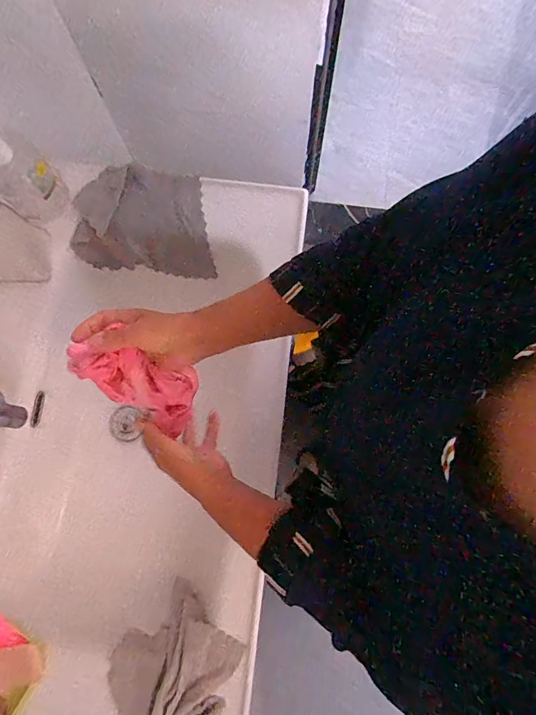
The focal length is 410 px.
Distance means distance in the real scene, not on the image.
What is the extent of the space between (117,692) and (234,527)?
0.298m

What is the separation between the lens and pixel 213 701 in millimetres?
514

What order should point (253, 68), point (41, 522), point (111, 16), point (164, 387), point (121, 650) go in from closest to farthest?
point (164, 387) → point (121, 650) → point (41, 522) → point (111, 16) → point (253, 68)

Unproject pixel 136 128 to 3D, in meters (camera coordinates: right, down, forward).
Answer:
(-0.346, -0.599, 1.074)

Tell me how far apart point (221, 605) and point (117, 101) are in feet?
3.555

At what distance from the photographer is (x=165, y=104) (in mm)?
1014

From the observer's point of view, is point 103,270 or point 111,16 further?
point 111,16

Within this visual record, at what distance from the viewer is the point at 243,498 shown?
439mm

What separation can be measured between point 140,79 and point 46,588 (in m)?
1.024

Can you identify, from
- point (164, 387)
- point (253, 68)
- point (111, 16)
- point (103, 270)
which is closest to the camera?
point (164, 387)

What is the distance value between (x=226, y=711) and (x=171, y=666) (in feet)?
0.291

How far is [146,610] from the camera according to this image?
1.904 ft

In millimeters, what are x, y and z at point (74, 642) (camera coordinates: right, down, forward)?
(-248, 366, 526)

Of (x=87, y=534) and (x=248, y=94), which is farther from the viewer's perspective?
(x=248, y=94)

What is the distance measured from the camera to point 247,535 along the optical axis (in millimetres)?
419

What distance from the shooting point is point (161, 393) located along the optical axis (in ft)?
1.526

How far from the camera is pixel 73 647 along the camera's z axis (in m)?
0.522

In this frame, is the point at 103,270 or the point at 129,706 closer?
the point at 129,706

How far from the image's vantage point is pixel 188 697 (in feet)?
1.674

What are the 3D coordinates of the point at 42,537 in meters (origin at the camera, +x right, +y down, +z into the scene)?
(-0.327, 0.260, 0.593)

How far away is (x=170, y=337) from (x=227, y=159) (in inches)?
35.55

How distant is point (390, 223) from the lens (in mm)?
350

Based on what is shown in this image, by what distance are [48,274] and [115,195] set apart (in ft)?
0.545
